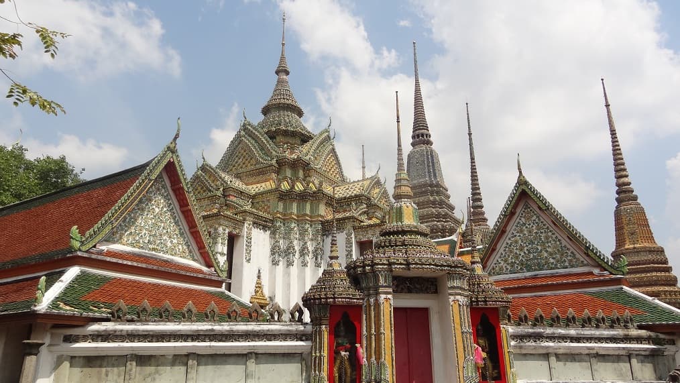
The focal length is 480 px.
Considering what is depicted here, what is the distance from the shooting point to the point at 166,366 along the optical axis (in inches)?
267

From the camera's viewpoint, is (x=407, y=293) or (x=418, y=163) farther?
(x=418, y=163)

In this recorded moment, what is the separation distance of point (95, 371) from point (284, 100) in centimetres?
2224

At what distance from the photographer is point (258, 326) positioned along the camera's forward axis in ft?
24.2

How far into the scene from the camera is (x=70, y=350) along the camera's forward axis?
20.8 feet

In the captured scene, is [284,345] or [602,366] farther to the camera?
[602,366]

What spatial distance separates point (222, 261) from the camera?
1823 cm

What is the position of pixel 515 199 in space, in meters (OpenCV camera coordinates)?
(4.67, 0.21, 12.87)

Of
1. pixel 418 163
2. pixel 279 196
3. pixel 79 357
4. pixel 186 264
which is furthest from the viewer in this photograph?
pixel 418 163

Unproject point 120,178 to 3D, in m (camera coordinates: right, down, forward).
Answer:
(-4.99, -0.29, 10.97)

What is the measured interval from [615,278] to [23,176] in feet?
76.5

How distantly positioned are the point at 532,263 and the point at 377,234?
9.81 m

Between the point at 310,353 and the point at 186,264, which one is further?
the point at 186,264

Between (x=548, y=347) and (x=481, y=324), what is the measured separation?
1.29 m

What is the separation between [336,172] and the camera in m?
26.5

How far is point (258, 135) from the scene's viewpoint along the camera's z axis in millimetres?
24406

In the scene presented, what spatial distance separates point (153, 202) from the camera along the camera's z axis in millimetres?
10688

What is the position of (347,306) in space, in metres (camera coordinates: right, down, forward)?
(0.12, 1.77, 7.45)

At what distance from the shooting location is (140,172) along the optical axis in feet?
34.8

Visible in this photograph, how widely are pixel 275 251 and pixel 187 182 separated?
407 inches

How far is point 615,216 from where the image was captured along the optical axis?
17016mm

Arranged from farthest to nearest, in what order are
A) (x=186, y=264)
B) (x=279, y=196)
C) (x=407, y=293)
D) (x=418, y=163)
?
1. (x=418, y=163)
2. (x=279, y=196)
3. (x=186, y=264)
4. (x=407, y=293)

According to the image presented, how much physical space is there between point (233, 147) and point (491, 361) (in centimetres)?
1957
